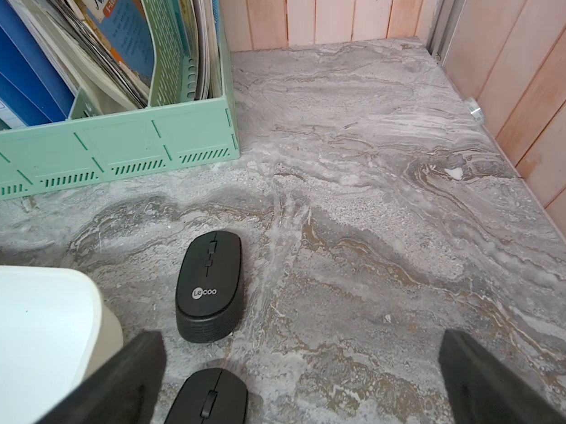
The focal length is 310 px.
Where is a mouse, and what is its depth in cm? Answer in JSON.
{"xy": [208, 410], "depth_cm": 22.4}
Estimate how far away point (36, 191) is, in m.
0.367
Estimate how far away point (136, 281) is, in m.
0.307
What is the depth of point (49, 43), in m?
0.309
